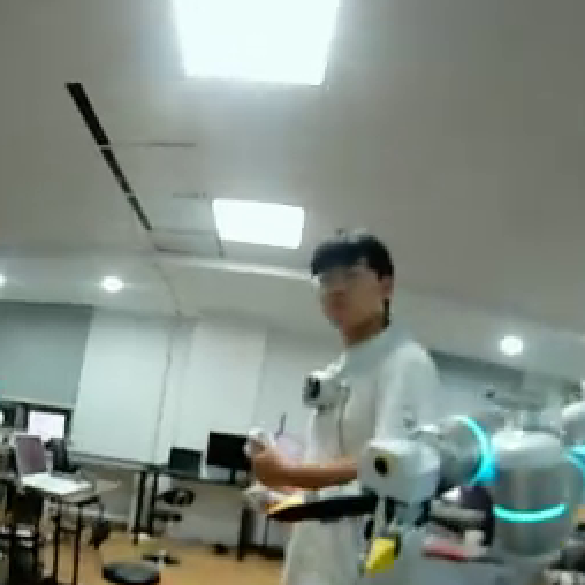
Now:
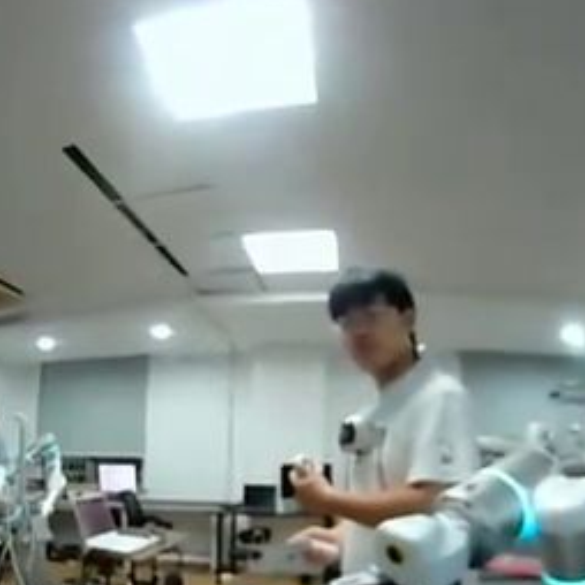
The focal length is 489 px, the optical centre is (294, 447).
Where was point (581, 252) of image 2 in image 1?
[535, 269]
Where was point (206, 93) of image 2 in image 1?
[219, 58]
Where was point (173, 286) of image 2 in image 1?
[135, 239]
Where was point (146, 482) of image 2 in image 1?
[74, 434]
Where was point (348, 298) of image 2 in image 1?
[334, 255]
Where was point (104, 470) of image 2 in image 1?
[34, 418]
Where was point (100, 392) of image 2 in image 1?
[39, 339]
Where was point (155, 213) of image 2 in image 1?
[135, 164]
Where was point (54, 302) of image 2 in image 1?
[13, 238]
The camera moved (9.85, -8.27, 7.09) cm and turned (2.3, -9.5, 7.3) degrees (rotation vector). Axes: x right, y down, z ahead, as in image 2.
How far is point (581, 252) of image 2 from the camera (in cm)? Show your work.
Same point in image 1: (535, 269)
Lens distortion: too large to triangulate
Depth by eye ≈ 274.4 cm
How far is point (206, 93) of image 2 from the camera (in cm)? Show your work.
Same point in image 1: (219, 58)
Lens distortion: too large to triangulate
Depth by eye ≈ 142.2 cm
